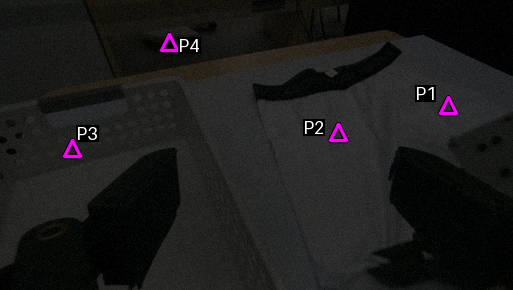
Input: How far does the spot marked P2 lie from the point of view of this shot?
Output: 366 millimetres
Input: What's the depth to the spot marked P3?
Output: 296 millimetres
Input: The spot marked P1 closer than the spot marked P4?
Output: yes
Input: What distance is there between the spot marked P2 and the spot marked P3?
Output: 331 millimetres
